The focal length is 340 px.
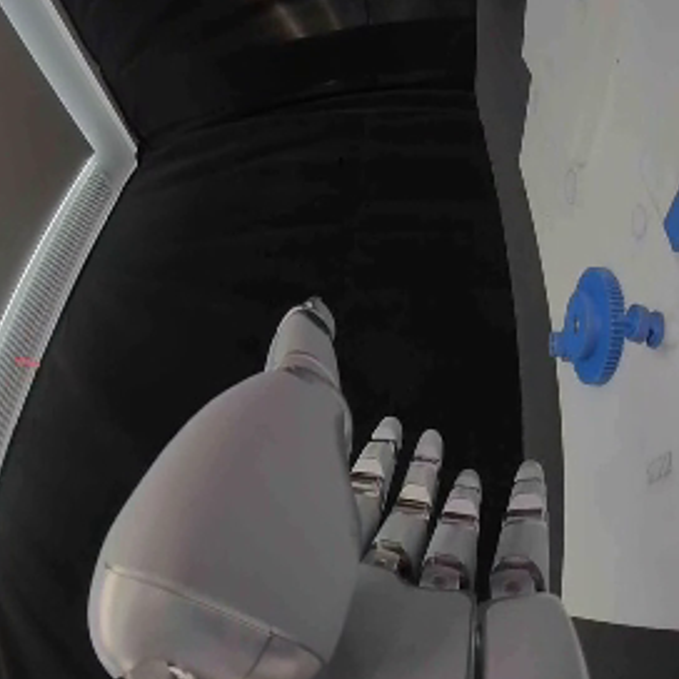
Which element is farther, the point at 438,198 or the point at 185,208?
the point at 185,208

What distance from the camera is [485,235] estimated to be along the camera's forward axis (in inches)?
29.04

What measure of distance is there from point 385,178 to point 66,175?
137.3 cm

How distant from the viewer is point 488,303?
0.664 metres

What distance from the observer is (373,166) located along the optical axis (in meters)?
0.935

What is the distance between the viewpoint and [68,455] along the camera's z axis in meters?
0.760

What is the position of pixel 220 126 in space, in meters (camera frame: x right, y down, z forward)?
(-0.511, -0.779, 1.326)

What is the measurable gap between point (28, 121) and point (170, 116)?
65.8 centimetres

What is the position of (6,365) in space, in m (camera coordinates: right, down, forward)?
(-1.308, 0.070, 0.891)

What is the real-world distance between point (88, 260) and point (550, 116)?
1586mm

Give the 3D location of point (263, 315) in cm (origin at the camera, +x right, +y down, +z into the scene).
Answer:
(-18.4, -4.7, 79.0)

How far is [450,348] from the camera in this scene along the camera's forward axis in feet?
2.109

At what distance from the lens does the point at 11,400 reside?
890 millimetres

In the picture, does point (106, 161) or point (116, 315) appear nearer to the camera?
point (116, 315)

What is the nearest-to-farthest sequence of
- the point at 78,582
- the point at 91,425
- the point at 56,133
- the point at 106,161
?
the point at 78,582 < the point at 91,425 < the point at 56,133 < the point at 106,161

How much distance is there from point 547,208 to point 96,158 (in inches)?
69.50

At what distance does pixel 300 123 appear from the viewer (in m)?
1.141

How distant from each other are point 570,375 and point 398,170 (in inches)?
31.18

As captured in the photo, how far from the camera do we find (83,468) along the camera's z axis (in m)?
0.729

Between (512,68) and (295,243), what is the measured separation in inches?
25.11

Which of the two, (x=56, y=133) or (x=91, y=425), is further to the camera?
(x=56, y=133)

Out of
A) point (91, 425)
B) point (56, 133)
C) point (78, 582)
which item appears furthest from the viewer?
point (56, 133)

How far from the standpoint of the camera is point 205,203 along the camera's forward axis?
1075 millimetres
